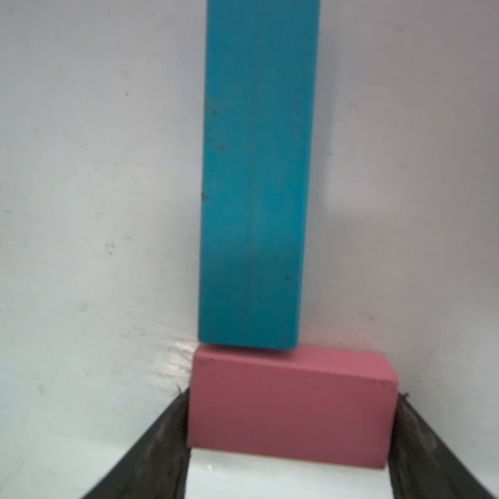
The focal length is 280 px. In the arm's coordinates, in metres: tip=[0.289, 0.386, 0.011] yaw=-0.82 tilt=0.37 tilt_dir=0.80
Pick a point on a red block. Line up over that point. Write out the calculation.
Red block: at (304, 402)
Going straight down, the gripper lands at: (295, 410)
Offset right in the picture ≈ 0.002 m
Offset up in the picture ≈ 0.012 m
Picture right, in the arm's axes = (cos(yaw), sin(yaw)) = (cos(-0.82), sin(-0.82)) = (0.682, -0.731)
Picture up, in the arm's axes = (-sin(yaw), cos(yaw)) = (0.731, 0.682)
Move = offset right · picture right + offset up · picture up = 0.002 · (0.682, -0.731) + 0.012 · (0.731, 0.682) = (0.010, 0.007) m
Goal = tip + move = (0.289, 0.386) + (0.010, 0.007) = (0.299, 0.393) m
Length of the move = √(0.010² + 0.007²) = 0.012 m
Already lined up (within 0.02 m)? 0.012 < 0.02, so yes
